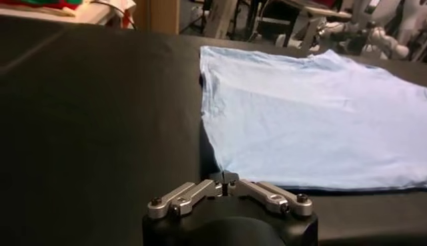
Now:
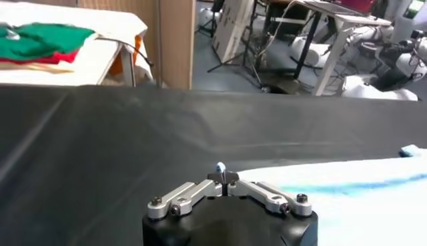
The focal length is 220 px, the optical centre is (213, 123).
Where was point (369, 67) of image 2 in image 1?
hidden
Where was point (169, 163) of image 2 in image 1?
[139, 59]
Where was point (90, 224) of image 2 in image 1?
[86, 74]
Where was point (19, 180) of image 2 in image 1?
[41, 56]
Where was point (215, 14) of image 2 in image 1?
[205, 12]
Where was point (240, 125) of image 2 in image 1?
[193, 49]
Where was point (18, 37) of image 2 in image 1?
out of view
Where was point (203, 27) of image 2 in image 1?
[193, 23]
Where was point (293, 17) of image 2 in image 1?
[279, 18]
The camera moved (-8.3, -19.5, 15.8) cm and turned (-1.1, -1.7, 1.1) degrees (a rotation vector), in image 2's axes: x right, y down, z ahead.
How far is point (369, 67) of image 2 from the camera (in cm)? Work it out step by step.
Match in image 1: hidden, so can't triangulate
Depth ≈ 261.9 cm
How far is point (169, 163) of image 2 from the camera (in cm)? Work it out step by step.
Match in image 1: (139, 59)
Lens distortion: small
With the camera's turn undone = (139, 59) rotated by (1.1, 1.7, -1.1) degrees = (145, 56)
Shift in y = 56 - 163 = -107 px
Pixels from centre = 56 - 123 = -67 px
Depth = (focal length * move down - pixels from centre * move ahead) / shift = (220 * (-19.5) - (-67) * 15.8) / (-107) = (-4290 - (-1058.6)) / (-107) = -3231.4 / (-107) = 30.2 cm
